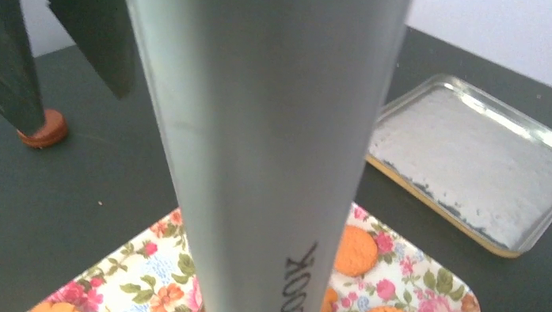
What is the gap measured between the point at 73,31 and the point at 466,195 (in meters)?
0.332

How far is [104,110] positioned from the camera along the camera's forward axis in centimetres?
38.1

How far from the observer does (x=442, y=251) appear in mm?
280

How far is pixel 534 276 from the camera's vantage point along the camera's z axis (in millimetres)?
269

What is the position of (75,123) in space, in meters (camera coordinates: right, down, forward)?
(-0.218, -0.035, 0.363)

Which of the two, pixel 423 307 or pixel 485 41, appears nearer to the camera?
pixel 423 307

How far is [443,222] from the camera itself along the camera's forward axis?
0.983ft

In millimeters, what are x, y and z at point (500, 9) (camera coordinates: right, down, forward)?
(304, -197, 483)

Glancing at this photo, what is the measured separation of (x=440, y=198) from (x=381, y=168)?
0.058 metres

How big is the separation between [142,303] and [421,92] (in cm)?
37.9

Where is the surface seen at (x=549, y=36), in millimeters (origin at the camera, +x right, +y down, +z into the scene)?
(349, -153, 459)

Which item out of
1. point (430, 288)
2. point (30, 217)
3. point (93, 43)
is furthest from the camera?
point (30, 217)

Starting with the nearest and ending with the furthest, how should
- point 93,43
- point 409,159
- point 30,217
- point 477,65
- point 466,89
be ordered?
point 93,43 < point 30,217 < point 409,159 < point 466,89 < point 477,65

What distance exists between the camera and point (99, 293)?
23.6 cm

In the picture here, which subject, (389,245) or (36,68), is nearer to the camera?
(389,245)

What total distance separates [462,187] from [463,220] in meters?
0.039

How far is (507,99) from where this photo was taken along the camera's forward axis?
434mm

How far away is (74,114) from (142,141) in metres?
0.097

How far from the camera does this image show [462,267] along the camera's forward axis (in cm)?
27.1

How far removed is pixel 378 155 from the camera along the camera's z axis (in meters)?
0.348

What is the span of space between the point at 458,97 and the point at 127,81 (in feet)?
1.252

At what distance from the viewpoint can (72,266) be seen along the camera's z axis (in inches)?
9.87
